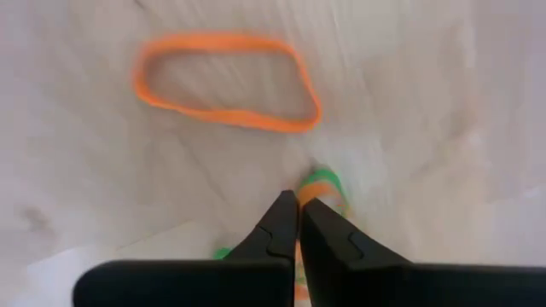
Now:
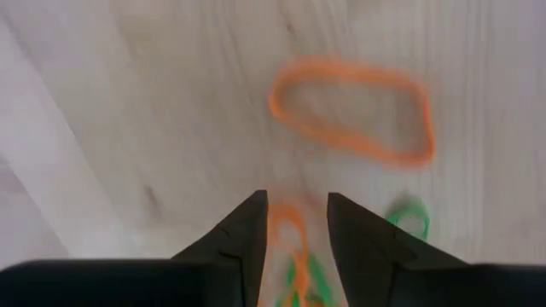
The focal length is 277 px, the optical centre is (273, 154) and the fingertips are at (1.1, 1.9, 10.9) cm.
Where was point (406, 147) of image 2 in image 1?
[298, 114]
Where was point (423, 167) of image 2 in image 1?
[319, 132]
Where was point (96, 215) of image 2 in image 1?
out of view
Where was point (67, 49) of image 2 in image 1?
out of view
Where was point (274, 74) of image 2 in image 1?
[131, 55]
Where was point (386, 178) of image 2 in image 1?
[287, 149]
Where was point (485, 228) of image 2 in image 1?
[393, 180]
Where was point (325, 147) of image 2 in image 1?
[213, 127]
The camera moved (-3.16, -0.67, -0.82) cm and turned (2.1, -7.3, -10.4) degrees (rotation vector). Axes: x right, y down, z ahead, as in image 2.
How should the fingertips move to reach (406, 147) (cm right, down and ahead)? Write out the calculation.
Match in image 1: (298, 114)
Lens distortion: small
Corrected for the turn = (298, 114) rotated by (-2.1, 7.3, 10.4) degrees = (340, 132)
Shift in x = 340 - 406 = -66 px
Pixels from centre = 340 - 273 = 67 px
Depth = (focal length * move right - pixels from centre * move ahead) / shift = (277 * (-3.16) - 67 * (-0.82)) / (-66) = (-875.32 - (-54.94)) / (-66) = -820.38 / (-66) = 12.4 cm
Right of the camera = (x - centre x) * depth / focal length = (406 - 273) * 12.4 / 277 = 6.0 cm
Down from the camera = (y - centre y) * depth / focal length = (147 - 154) * 12.4 / 277 = -0.3 cm
Offset = (right, down, depth) - fingertips = (6.0, -0.3, 12.4) - (1.1, 1.9, 10.9) = (4.9, -2.2, 1.5) cm
Would the fingertips close on that exact spot? no
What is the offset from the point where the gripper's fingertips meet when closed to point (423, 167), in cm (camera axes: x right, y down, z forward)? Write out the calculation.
Match in image 1: (319, 132)
Lens distortion: small
Corrected for the turn = (319, 132) rotated by (-2.1, 7.3, 10.4) degrees = (358, 154)
Shift in x = 358 - 423 = -65 px
Pixels from centre = 358 - 273 = 85 px
Depth = (focal length * move right - pixels from centre * move ahead) / shift = (277 * (-3.16) - 85 * (-0.82)) / (-65) = (-875.32 - (-69.7)) / (-65) = -805.62 / (-65) = 12.4 cm
Right of the camera = (x - centre x) * depth / focal length = (423 - 273) * 12.4 / 277 = 6.7 cm
Down from the camera = (y - centre y) * depth / focal length = (167 - 154) * 12.4 / 277 = 0.6 cm
Offset = (right, down, depth) - fingertips = (6.7, 0.6, 12.4) - (1.1, 1.9, 10.9) = (5.6, -1.3, 1.5) cm
Would the fingertips close on that exact spot? no
